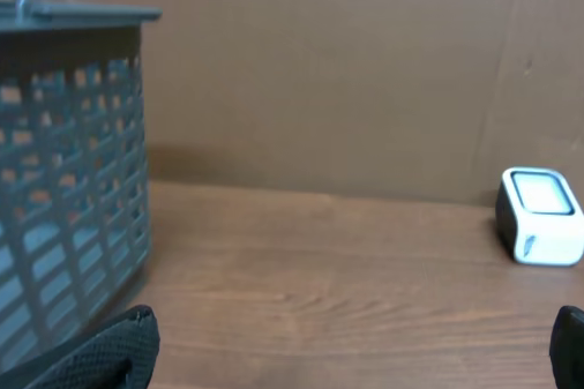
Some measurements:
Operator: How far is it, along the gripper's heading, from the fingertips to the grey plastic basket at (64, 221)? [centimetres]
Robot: 16.0 centimetres
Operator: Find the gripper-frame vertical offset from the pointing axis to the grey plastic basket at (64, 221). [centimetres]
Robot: down 6.2 centimetres
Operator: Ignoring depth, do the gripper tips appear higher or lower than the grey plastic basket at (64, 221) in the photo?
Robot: lower
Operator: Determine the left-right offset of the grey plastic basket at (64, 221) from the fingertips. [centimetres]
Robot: left 20.5 centimetres
